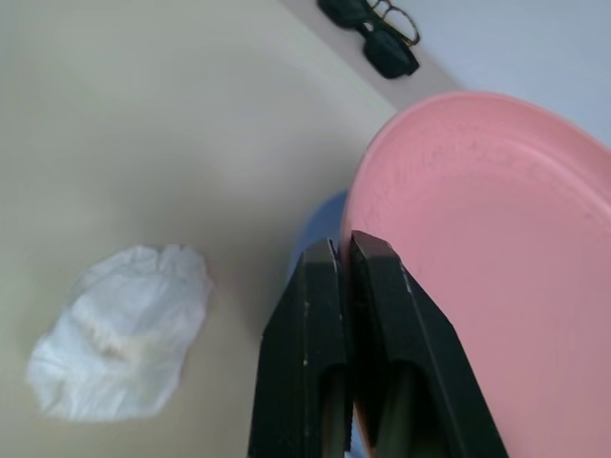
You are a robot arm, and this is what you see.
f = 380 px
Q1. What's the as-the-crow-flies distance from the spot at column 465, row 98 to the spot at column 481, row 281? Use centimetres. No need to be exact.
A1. 8 cm.

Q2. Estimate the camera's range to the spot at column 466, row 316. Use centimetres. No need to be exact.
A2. 13 cm.

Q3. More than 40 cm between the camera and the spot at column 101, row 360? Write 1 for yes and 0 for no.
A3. 0

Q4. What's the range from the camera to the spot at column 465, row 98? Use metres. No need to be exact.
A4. 0.16 m.

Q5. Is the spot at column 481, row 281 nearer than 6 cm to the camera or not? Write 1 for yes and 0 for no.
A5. 0

